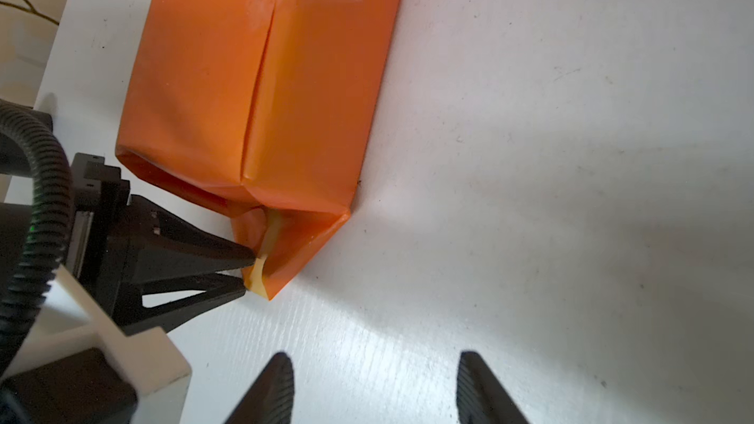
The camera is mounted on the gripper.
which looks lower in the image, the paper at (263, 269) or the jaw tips The jaw tips.
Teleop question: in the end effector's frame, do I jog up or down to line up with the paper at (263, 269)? Down.
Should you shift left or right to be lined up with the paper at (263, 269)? Left.
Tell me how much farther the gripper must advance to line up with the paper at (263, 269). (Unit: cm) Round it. 11 centimeters.
